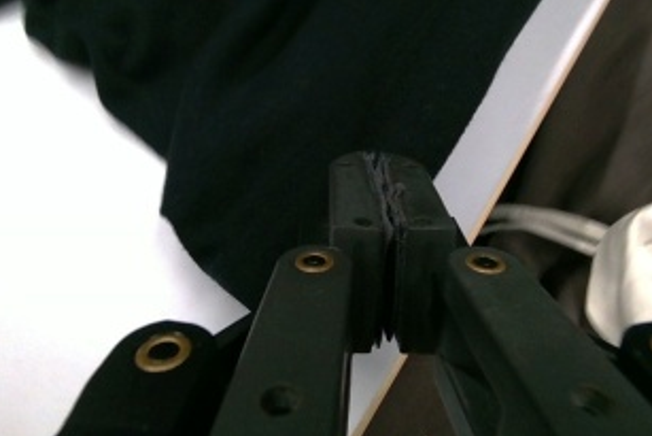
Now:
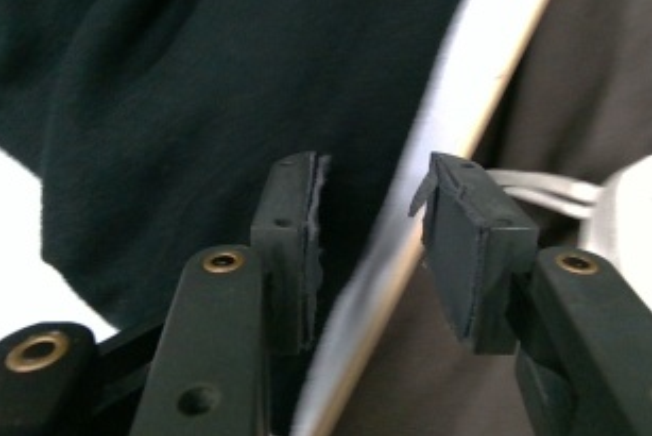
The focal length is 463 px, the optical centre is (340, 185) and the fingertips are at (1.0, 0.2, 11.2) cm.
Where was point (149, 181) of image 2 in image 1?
[247, 162]
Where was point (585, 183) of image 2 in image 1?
[596, 223]
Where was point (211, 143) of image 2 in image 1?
[299, 138]
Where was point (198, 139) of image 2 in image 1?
[289, 133]
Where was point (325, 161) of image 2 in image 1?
[384, 162]
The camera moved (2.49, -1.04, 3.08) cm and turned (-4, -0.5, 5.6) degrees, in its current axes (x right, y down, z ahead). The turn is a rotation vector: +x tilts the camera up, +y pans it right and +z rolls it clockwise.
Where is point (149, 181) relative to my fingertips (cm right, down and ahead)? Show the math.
Same point in image 1: (247, 162)
Lens distortion: small
Without the rotation = (247, 162) rotated by (4, 0.5, -5.6) degrees = (247, 139)
Disparity in x = 247 - 149 = 98 px
Pixels from centre = 247 - 340 = -93 px
Depth = (focal length · move right - pixels from centre · move ahead) / disparity = (463 · 2.49 - (-93) · 3.08) / 98 = (1152.87 - (-286.44)) / 98 = 1439.31 / 98 = 14.7 cm
Right of the camera = (x - centre x) · depth / focal length = (149 - 340) · 14.7 / 463 = -6.1 cm
Down from the camera = (y - centre y) · depth / focal length = (181 - 185) · 14.7 / 463 = -0.1 cm
Offset = (right, down, depth) - fingertips = (-6.1, -0.1, 14.7) - (1.0, 0.2, 11.2) = (-7.1, -0.3, 3.5) cm
Between the fingers? no
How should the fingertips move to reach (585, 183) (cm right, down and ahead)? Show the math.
Same point in image 1: (596, 223)
Lens distortion: small
Without the rotation = (596, 223) rotated by (4, 0.5, -5.6) degrees = (602, 165)
Disparity in y = 165 - 183 = -18 px
Pixels from centre = 165 - 185 = -20 px
Depth = (focal length · move down - pixels from centre · move ahead) / disparity = (463 · (-1.04) - (-20) · 3.08) / (-18) = (-481.52 - (-61.6)) / (-18) = -419.92 / (-18) = 23.3 cm
Right of the camera = (x - centre x) · depth / focal length = (585 - 340) · 23.3 / 463 = 12.3 cm
Down from the camera = (y - centre y) · depth / focal length = (183 - 185) · 23.3 / 463 = -0.1 cm
Offset = (right, down, depth) - fingertips = (12.3, -0.1, 23.3) - (1.0, 0.2, 11.2) = (11.3, -0.3, 12.1) cm
Between the fingers? no
